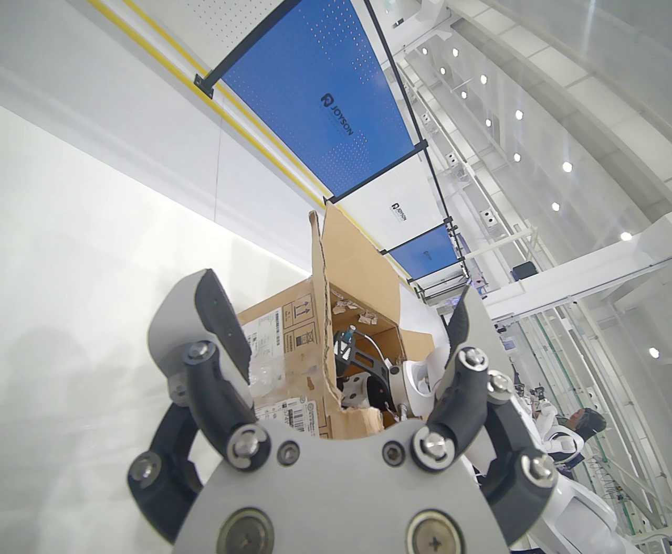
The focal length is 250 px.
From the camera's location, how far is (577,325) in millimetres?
5597

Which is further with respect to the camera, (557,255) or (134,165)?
(557,255)

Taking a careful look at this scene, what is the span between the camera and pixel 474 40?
19.349ft

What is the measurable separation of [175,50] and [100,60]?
0.64 meters

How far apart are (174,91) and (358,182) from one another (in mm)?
1638

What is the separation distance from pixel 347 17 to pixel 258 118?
871mm

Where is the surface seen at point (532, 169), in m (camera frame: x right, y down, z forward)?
(4.521, -2.586, 5.751)

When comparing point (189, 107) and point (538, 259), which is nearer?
point (189, 107)

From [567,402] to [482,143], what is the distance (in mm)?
6657

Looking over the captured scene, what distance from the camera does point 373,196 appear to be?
2.76 meters

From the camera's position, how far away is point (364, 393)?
38.1 cm

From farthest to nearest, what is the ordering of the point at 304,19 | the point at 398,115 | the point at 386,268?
the point at 398,115 → the point at 304,19 → the point at 386,268

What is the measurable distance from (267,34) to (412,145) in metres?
1.42

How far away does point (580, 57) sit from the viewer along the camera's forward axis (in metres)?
4.28

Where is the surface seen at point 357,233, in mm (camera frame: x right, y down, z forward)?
(28, -77, 439)

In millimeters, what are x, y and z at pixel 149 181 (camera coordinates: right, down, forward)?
(-815, -406, 1021)

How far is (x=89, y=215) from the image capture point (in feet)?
0.89

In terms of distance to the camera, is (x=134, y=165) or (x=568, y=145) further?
(x=568, y=145)

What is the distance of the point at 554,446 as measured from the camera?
79.49 inches

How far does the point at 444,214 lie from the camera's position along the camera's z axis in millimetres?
3269

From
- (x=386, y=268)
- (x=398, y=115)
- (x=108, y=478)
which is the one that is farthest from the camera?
(x=398, y=115)

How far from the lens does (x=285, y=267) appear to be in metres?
0.56

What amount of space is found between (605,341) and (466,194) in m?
4.72
